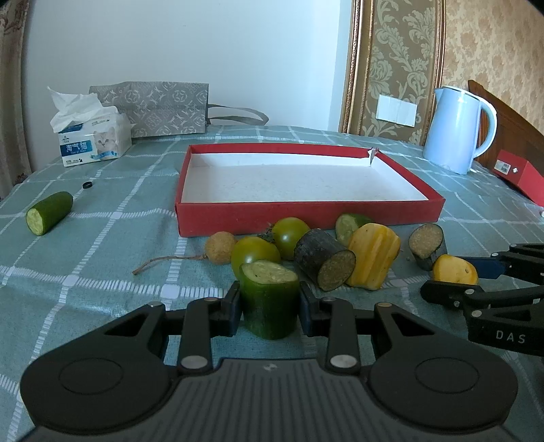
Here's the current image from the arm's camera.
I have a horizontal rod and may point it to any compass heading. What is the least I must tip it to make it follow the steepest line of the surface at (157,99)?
~86 degrees
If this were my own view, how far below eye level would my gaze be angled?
~32 degrees
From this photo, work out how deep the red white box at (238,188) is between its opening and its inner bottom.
~3.2 cm
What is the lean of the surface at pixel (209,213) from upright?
~3 degrees
